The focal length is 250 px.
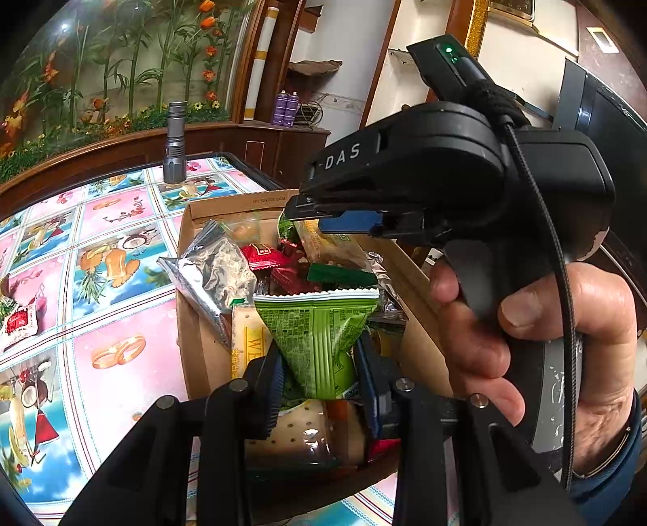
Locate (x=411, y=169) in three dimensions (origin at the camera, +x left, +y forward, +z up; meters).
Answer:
(-0.027, 0.069, 0.032)

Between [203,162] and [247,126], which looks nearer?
[203,162]

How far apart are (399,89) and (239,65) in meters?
0.876

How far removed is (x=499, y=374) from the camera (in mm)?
68

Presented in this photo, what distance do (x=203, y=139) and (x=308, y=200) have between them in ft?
4.143

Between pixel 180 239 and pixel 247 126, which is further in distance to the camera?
pixel 247 126

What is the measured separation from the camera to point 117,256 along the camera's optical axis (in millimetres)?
213

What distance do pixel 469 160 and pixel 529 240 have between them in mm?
40

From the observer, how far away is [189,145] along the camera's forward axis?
1010 mm

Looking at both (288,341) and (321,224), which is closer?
(288,341)

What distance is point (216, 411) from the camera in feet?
0.202

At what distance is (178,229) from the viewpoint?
276 mm

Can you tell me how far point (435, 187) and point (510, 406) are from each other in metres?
0.083

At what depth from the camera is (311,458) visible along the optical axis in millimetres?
93

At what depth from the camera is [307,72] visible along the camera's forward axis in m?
1.098

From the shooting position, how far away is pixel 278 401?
0.265 ft

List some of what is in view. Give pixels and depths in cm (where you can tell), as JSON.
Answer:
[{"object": "small red packet", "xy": [18, 324]}, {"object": "cardboard box", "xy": [198, 364], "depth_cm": 14.1}, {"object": "grey flashlight", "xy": [175, 142], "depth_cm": 33.7}, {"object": "green snack packet", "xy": [320, 328], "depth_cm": 9.5}, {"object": "silver pouch", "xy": [214, 271], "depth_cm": 17.1}]

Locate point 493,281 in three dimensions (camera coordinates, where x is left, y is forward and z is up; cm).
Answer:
(-6.4, 7.7, -0.3)
